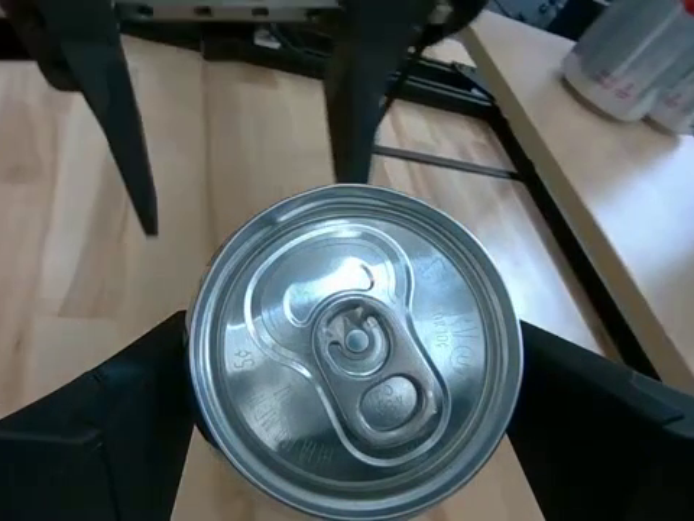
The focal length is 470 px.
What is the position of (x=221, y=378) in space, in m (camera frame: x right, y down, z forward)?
(-0.019, 0.018, 0.072)

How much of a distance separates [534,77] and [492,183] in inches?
7.72

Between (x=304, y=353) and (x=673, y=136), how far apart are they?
38.5 centimetres

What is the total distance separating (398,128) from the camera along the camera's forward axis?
49.1 centimetres

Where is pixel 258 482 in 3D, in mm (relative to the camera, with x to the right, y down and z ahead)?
(-13, 33, 69)

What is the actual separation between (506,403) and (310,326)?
0.034 m

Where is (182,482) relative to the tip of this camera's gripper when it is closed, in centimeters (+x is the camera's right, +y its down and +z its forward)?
(-8.1, 8.9, 11.0)

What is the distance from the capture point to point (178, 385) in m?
0.081

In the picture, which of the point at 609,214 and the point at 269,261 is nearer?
the point at 269,261

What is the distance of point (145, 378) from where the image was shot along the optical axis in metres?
0.070

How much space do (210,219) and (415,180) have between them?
8.26 inches

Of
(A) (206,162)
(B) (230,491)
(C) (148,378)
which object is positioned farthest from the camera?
(A) (206,162)

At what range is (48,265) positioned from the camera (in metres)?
0.251

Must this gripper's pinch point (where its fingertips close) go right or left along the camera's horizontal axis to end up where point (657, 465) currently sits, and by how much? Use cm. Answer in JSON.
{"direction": "right", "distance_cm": 3.7}

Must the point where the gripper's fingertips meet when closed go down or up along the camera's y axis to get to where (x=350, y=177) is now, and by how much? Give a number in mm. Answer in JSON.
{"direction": "up", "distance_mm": 45}

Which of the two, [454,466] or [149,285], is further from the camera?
[149,285]

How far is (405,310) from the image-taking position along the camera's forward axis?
0.078 meters

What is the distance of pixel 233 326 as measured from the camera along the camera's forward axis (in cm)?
7.4

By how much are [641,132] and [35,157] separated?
0.406 m

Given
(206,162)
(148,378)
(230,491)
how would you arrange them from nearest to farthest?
(148,378), (230,491), (206,162)

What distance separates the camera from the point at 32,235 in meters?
0.256

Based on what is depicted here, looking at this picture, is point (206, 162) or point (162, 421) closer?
point (162, 421)

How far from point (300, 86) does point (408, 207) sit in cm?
41.7

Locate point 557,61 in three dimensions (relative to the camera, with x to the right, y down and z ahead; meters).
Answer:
(0.154, -0.146, 0.353)

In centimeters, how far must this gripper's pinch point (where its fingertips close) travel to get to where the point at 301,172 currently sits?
29.3

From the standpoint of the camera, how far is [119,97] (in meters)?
0.132

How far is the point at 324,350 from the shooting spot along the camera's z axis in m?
0.074
